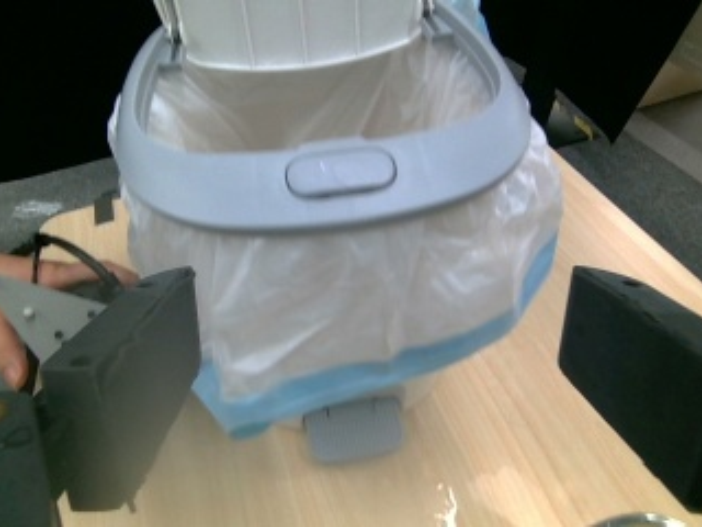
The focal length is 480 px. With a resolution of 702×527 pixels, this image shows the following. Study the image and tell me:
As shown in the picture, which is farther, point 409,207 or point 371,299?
point 371,299

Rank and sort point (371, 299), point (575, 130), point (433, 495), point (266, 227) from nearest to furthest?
point (266, 227)
point (371, 299)
point (433, 495)
point (575, 130)

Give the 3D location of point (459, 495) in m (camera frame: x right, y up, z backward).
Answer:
(0.077, -0.164, -0.337)

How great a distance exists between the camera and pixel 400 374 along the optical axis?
23.2 cm

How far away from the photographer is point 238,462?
35.3cm

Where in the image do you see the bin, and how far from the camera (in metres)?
(334, 273), 0.187 metres

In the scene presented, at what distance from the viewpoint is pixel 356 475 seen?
34.6 centimetres

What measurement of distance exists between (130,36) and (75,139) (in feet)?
1.20

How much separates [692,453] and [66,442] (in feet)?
0.27

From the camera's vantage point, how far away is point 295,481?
0.34 meters

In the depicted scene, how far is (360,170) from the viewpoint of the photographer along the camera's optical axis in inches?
7.13

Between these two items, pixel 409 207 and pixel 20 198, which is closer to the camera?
pixel 409 207

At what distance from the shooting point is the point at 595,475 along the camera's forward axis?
1.133 ft

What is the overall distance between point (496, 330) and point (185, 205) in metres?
0.15

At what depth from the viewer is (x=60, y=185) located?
1.59 metres

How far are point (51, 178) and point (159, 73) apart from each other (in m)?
1.67

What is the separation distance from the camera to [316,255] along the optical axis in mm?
180

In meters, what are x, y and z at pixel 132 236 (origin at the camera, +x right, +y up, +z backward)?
(-0.096, 0.012, -0.205)
